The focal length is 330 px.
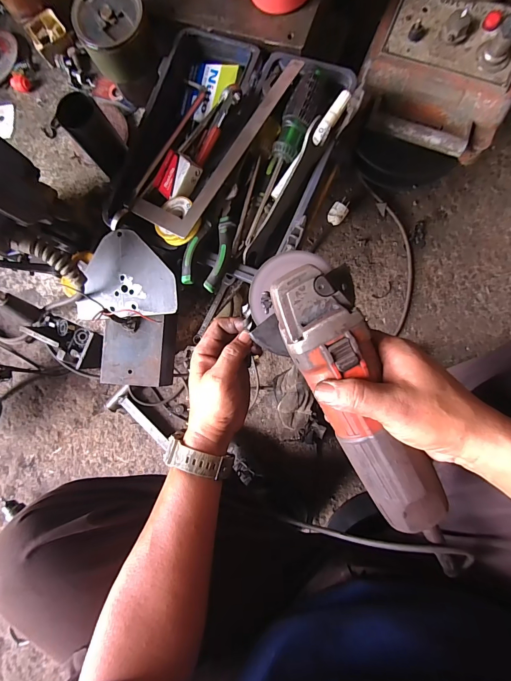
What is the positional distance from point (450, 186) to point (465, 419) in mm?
699

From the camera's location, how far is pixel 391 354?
0.880 ft

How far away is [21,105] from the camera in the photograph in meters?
0.522

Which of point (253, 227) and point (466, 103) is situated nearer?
point (253, 227)

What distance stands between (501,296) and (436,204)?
0.243 m

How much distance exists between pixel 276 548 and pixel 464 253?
68.8 cm

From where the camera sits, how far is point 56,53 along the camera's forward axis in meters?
0.499

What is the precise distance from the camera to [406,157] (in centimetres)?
72.5

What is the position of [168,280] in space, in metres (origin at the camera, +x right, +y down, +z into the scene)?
(-0.103, -0.071, 0.394)

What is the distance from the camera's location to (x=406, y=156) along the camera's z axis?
72.2cm

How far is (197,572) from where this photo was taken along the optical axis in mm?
312

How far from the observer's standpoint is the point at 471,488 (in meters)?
0.337

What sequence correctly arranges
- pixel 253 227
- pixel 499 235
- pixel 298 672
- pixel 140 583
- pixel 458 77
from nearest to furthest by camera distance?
pixel 298 672 → pixel 140 583 → pixel 253 227 → pixel 458 77 → pixel 499 235

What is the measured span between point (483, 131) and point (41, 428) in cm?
104.7

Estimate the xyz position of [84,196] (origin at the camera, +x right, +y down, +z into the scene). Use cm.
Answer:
(-25.8, -21.7, 50.4)

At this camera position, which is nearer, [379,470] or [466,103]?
[379,470]

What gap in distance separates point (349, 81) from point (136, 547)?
0.556 meters

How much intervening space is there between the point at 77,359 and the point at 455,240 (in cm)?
77.5

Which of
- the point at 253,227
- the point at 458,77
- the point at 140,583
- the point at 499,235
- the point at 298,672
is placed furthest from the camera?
the point at 499,235

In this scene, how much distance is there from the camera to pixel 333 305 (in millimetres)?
270

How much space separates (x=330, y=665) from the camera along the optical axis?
24.3 centimetres

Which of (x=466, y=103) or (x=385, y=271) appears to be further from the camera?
(x=385, y=271)

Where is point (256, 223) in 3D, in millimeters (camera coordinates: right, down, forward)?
(1, -137, 392)
